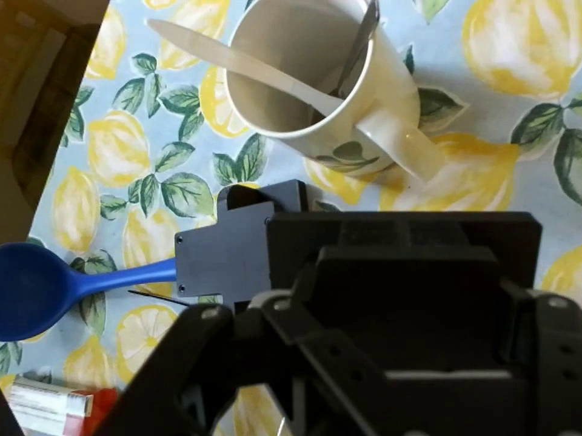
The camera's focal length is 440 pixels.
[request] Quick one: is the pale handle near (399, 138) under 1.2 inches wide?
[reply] Yes
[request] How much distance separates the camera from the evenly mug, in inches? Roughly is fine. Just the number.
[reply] 10
